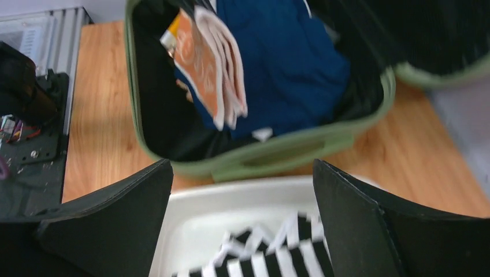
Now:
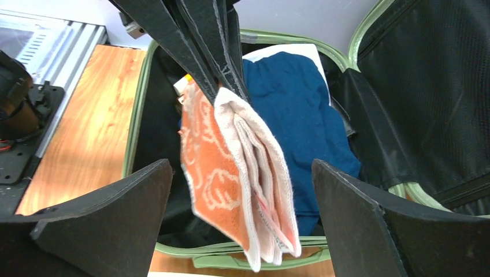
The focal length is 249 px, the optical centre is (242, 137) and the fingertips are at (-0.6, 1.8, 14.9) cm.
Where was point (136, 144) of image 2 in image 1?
[139, 102]
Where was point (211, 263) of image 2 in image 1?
[229, 173]
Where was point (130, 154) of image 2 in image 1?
[136, 113]
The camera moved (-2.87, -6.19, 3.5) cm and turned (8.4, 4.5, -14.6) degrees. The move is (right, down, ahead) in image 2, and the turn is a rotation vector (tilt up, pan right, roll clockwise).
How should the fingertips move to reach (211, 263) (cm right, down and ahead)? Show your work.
Same point in image 1: (229, 173)
Lens distortion: small
With the camera's turn undone = (229, 173) rotated by (-8.4, -4.5, 14.6) degrees = (195, 204)
Parallax in y = 204 - 263 = -59 px
Pixels from centre = 204 - 137 = 67 px
Depth = (focal length * move down - pixels from centre * move ahead) / parallax = (249 * (-6.19) - 67 * 3.5) / (-59) = (-1541.31 - 234.5) / (-59) = -1775.81 / (-59) = 30.1 cm
Right of the camera ~ -3.8 cm
Down from the camera ~ 15.5 cm
Offset = (right, down, depth) - fingertips = (-3.8, 15.5, 30.1) - (-0.6, 1.8, 14.9) = (-3.2, 13.7, 15.2) cm
Is that point where the fingertips would close? no
